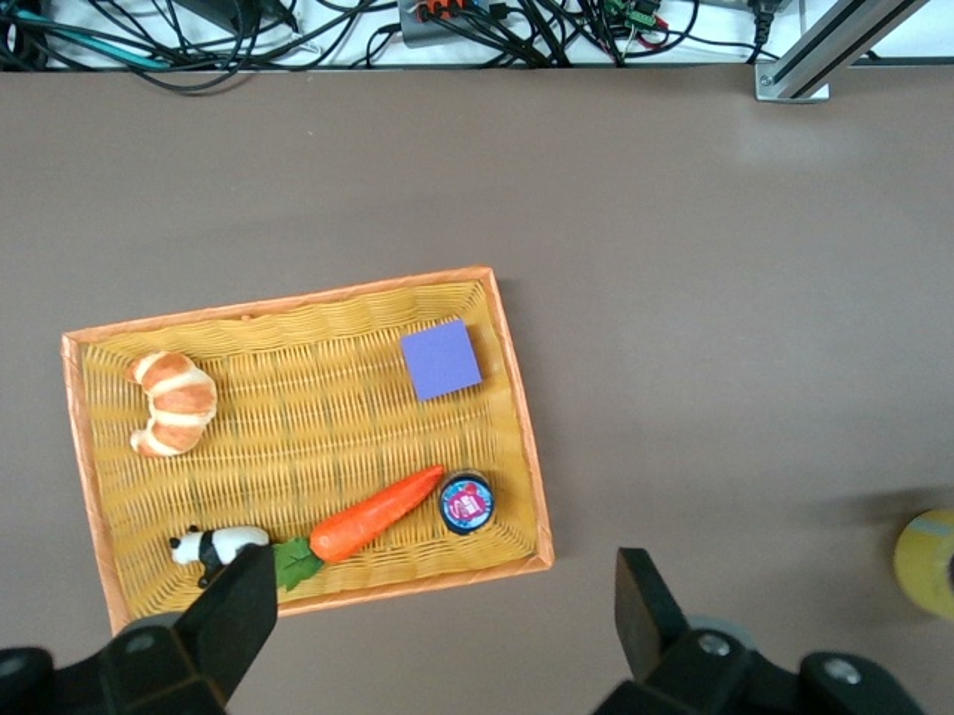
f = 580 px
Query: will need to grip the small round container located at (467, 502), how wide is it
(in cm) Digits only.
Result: 4.7
